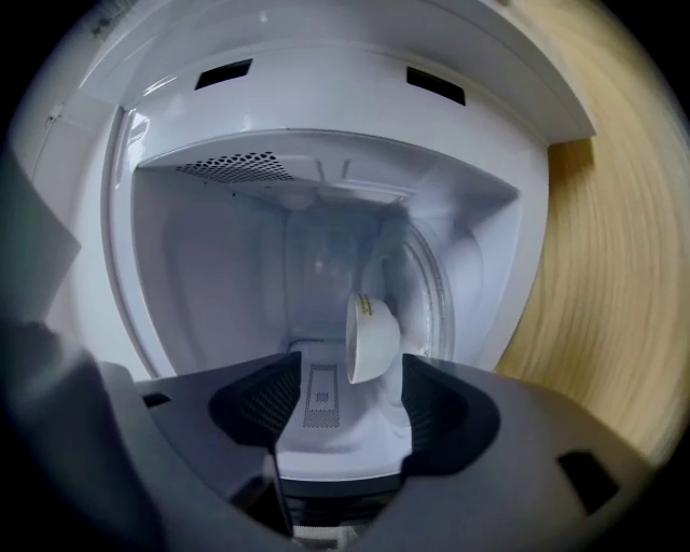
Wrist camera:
The depth of the white bowl at pixel (373, 340) is six inches.
The camera is separated from pixel (469, 223) by four inches.
Taking depth into account, pixel (216, 285) and the white bowl at pixel (373, 340) are seven inches apart.
Looking at pixel (216, 285) and pixel (260, 263), what sits nearer the lens is pixel (216, 285).
Pixel (395, 325) appears at a camera distance of six inches.
Depth-wise, pixel (221, 237) exceeds pixel (496, 280) by three inches.
The distance of pixel (435, 143) from pixel (496, 280) is about three inches.
